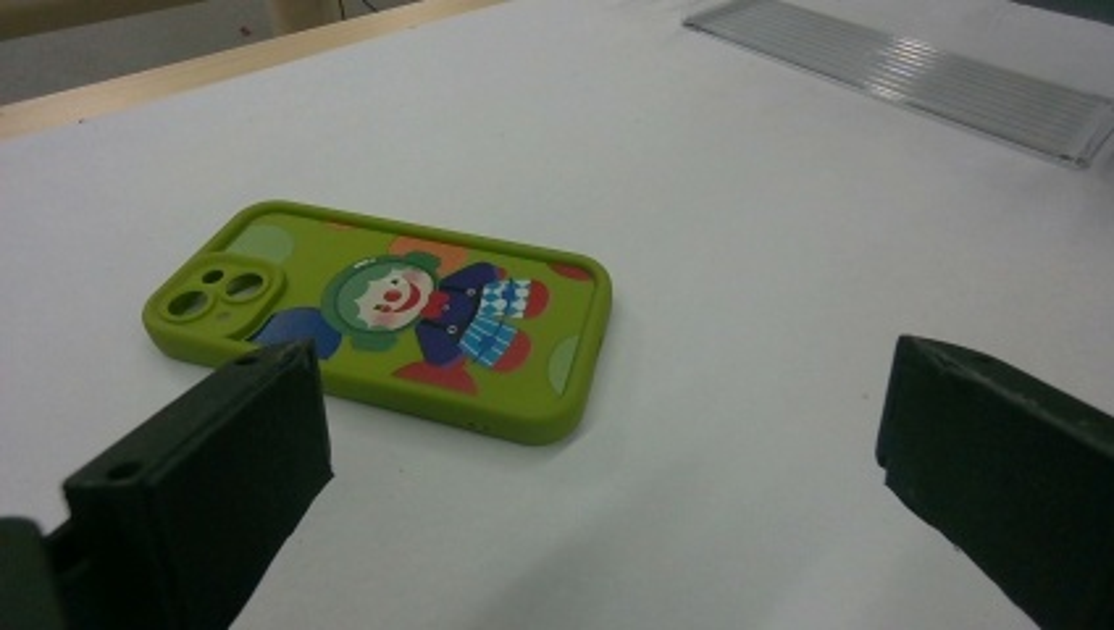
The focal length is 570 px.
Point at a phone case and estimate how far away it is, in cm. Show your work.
Location: (450, 318)
Edges: (189, 260), (595, 360)
Span in the image = √((595 - 189)² + (360 - 260)²) = 418 px
Actual span ≈ 15.1 cm
Depth = focal length × actual span / span in the image = 570 × 15.1 / 418 = 20.6 cm
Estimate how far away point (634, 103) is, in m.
0.325
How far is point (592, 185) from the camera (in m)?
0.268
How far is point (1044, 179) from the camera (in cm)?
28.6
